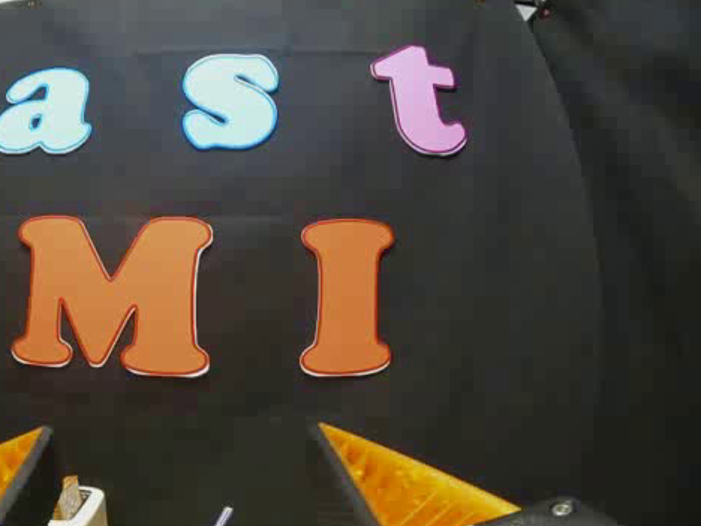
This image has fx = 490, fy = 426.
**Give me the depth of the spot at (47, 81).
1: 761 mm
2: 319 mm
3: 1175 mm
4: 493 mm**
1

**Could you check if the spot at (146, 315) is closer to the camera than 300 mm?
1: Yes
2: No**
2

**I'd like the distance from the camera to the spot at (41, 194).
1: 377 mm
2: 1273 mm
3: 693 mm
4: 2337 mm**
3

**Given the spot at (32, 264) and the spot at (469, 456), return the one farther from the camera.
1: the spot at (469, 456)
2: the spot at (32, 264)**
1

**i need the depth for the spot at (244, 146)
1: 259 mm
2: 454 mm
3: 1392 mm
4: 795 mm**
4

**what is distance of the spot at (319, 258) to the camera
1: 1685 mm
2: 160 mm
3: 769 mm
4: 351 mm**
3

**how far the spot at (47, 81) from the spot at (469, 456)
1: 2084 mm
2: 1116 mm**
2

